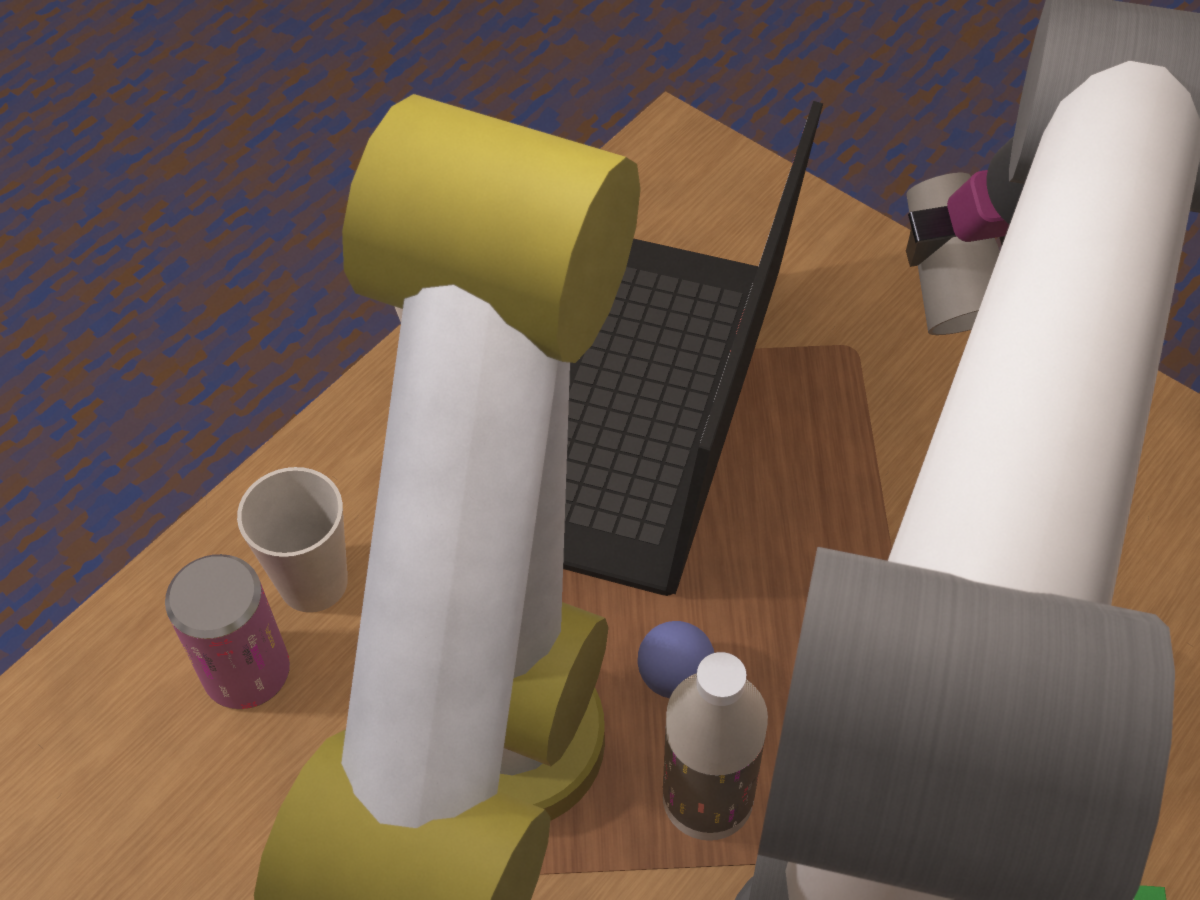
- which is nearer, the spot at pixel (x=322, y=776) or the can at (x=228, y=630)
1) the spot at pixel (x=322, y=776)
2) the can at (x=228, y=630)
- 1
- Is the spot at pixel (x=54, y=371) located more distant from the camera compared to the spot at pixel (x=448, y=617)?
1) No
2) Yes
- 2
- How far is the cup at (x=294, y=525) from me, looking through this camera?
1) 51 cm
2) 33 cm
3) 79 cm
4) 123 cm
- 4
- Given 50 cm, is the ball at (x=671, y=655) nearer the camera than that?
1) Yes
2) No
- 2
